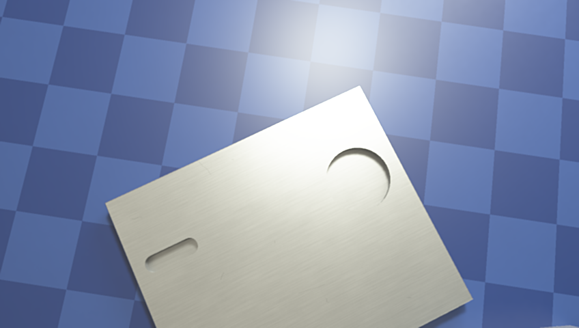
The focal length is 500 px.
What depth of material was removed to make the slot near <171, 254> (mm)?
8

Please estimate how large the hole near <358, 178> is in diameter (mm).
50

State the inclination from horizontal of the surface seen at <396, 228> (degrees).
0

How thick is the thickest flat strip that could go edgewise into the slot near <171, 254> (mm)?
13

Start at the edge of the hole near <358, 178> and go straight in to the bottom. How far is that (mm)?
9

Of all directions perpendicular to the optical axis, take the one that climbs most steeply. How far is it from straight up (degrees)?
79

